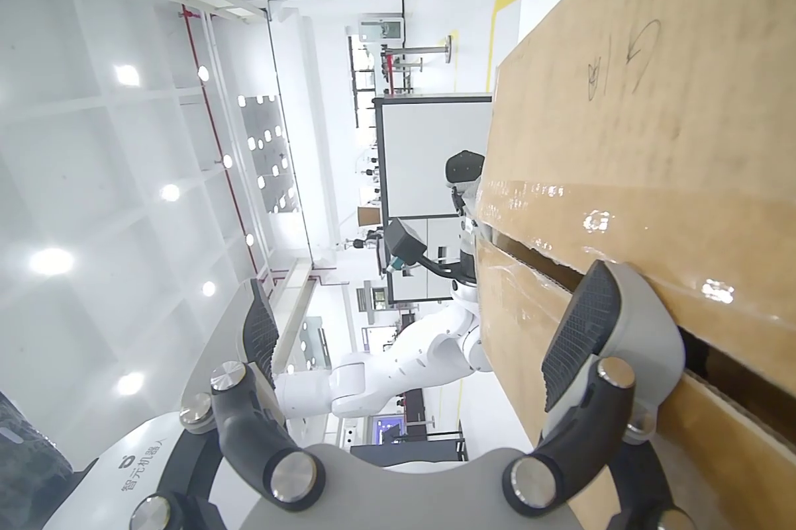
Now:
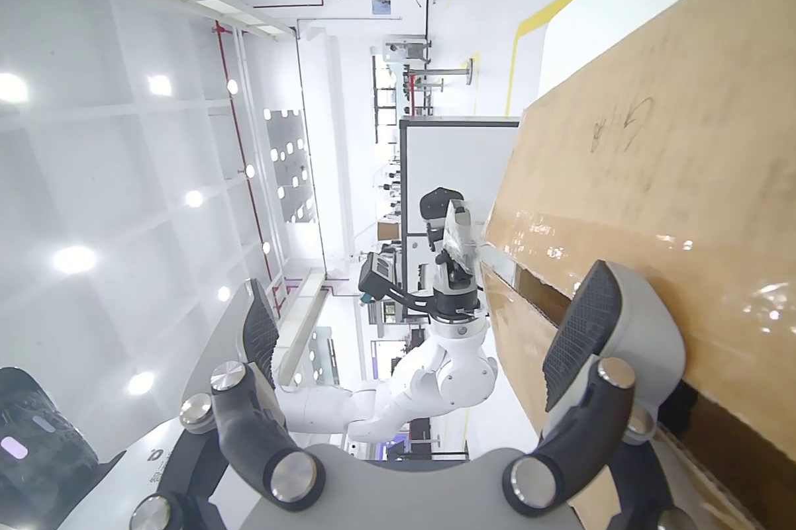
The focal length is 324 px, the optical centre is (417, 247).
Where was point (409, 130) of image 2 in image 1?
[385, 108]
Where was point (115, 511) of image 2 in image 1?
[92, 518]
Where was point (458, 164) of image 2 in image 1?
[438, 143]
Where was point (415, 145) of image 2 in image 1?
[392, 124]
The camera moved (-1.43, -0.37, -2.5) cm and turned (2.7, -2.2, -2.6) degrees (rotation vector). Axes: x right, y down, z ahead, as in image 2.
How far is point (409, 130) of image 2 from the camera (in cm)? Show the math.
Match in image 1: (385, 108)
Lens distortion: small
With the camera's turn undone = (385, 108) rotated by (-2.7, 2.2, 2.6) degrees = (404, 125)
Parallax in x = 404 − 409 = -5 px, too small to triangulate
Depth ≈ 93.3 cm
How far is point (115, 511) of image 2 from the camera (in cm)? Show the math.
Match in image 1: (92, 518)
Lens distortion: too large to triangulate
Depth ≈ 35.9 cm
